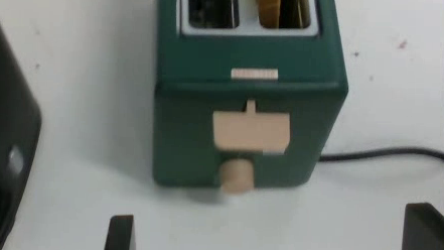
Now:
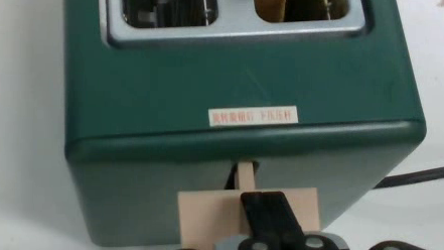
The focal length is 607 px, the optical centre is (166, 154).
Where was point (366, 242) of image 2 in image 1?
[338, 196]
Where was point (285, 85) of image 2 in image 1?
[272, 60]
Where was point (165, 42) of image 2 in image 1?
[210, 36]
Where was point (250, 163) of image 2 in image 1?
[253, 100]
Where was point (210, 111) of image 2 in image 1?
[232, 69]
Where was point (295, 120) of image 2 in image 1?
[276, 77]
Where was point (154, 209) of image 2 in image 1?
[198, 142]
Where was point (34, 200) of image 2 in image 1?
[117, 156]
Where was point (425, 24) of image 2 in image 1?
[389, 60]
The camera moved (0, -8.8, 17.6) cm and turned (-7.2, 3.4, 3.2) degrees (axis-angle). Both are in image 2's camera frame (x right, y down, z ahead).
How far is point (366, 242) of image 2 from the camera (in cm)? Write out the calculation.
Match in image 1: (338, 196)
Lens distortion: small
Without the rotation = (338, 196) rotated by (7.2, -3.4, -3.2) degrees = (300, 111)
Shift in y = 111 − 242 = -131 px
Pixels from centre = 111 − 154 = -43 px
Depth = (focal length × move down − pixels from centre × move ahead) / shift = (607 × (-8.8) − (-43) × 17.6) / (-131) = (-5341.6 − (-756.8)) / (-131) = -4584.8 / (-131) = 35.0 cm
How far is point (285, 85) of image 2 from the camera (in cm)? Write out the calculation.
Match in image 1: (272, 60)
Lens distortion: small
Without the rotation = (272, 60) rotated by (7.2, -3.4, -3.2) degrees = (230, -24)
Shift in y = -24 − 85 = -109 px
Pixels from centre = -24 − 154 = -178 px
Depth = (focal length × move down − pixels from centre × move ahead) / shift = (607 × (-8.8) − (-178) × 17.6) / (-109) = (-5341.6 − (-3132.8)) / (-109) = -2208.8 / (-109) = 20.3 cm
